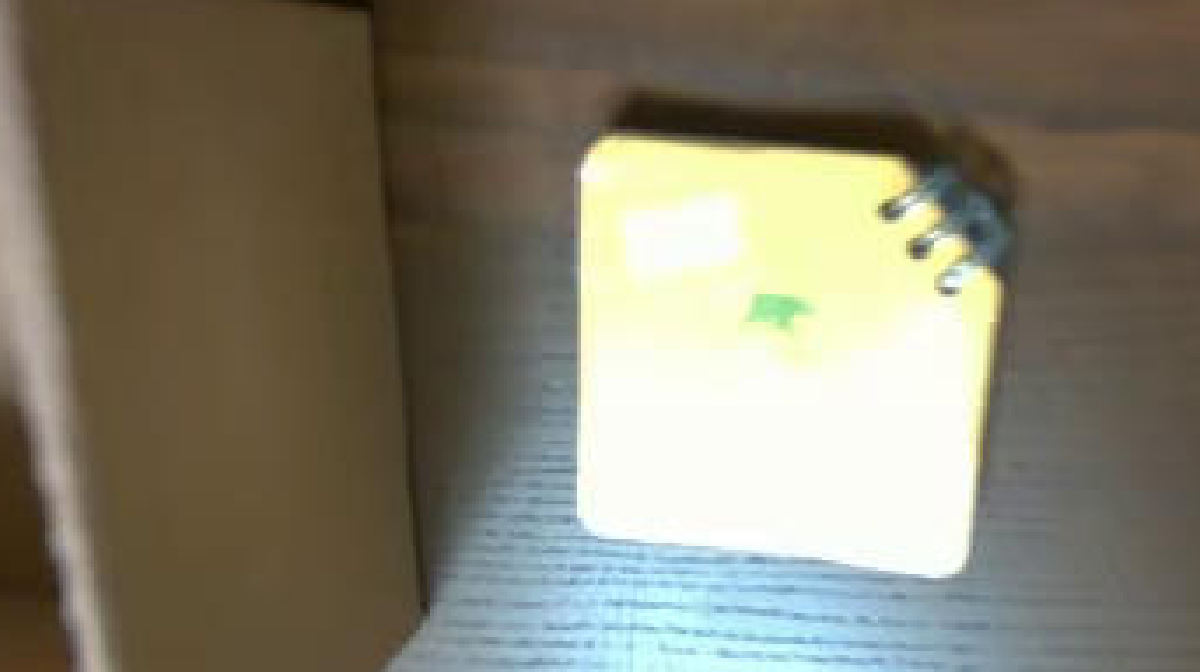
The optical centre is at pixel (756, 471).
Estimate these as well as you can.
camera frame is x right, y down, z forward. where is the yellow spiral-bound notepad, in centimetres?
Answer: (0.6, -3.9, 21.6)
